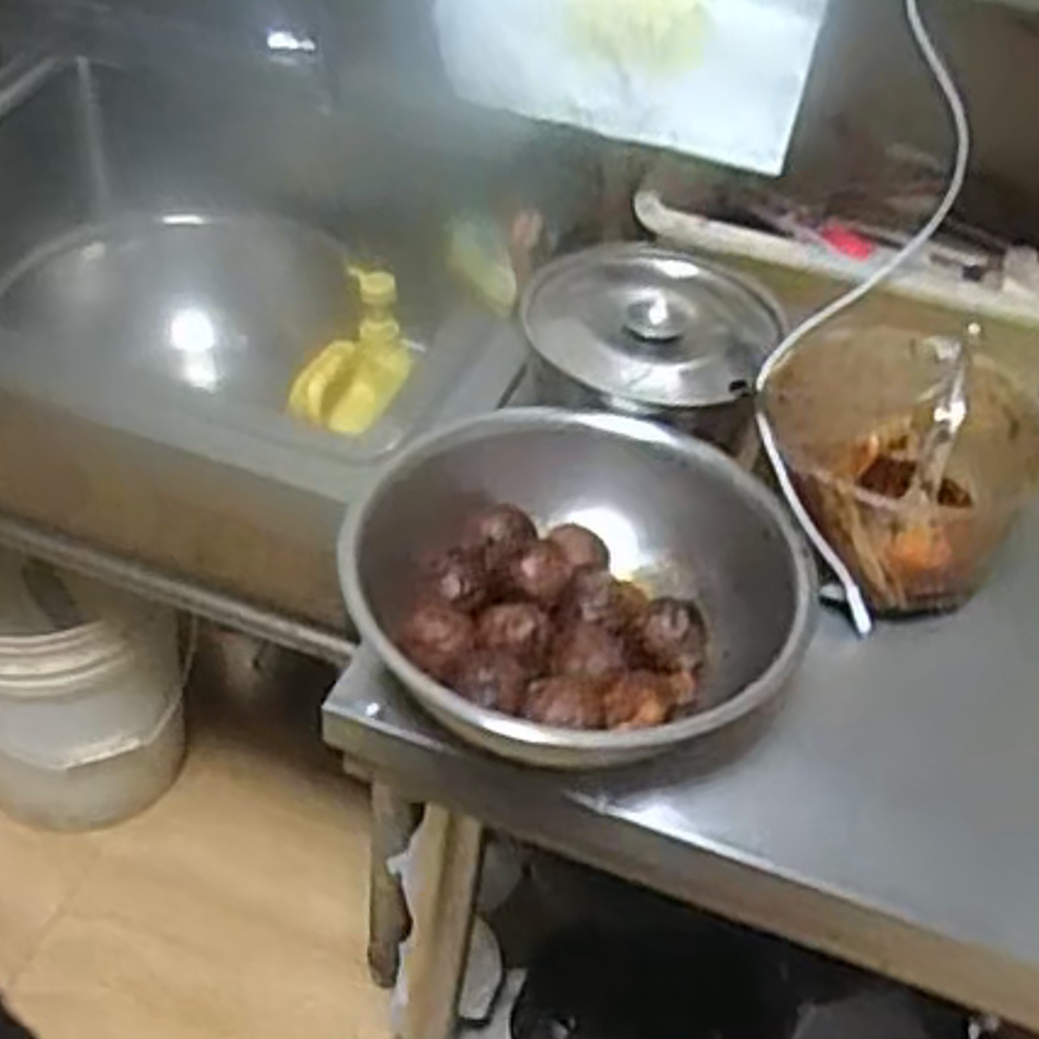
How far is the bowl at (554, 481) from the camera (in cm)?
80.4
